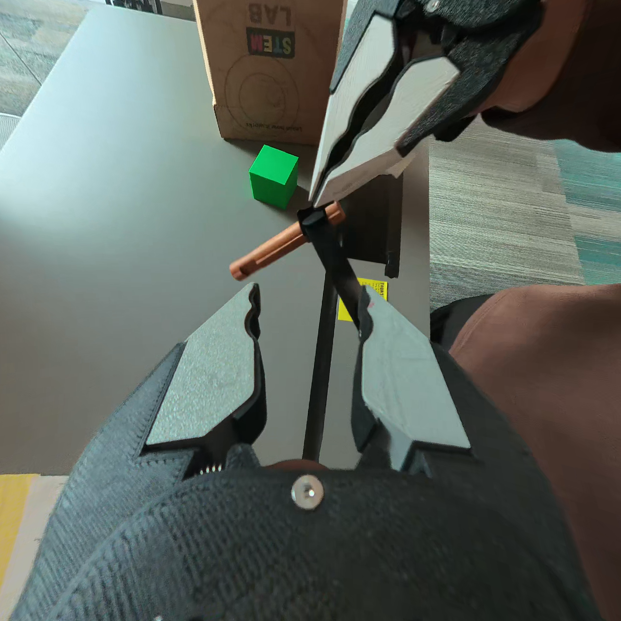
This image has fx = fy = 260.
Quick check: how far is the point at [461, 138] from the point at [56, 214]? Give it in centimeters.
197.5 cm

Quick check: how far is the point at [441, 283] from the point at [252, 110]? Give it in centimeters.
113.0 cm

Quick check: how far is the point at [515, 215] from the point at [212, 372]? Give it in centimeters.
187.8 cm

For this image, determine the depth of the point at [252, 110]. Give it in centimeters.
44.5 cm

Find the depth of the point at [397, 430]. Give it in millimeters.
65 mm

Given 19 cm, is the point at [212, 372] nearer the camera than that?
yep

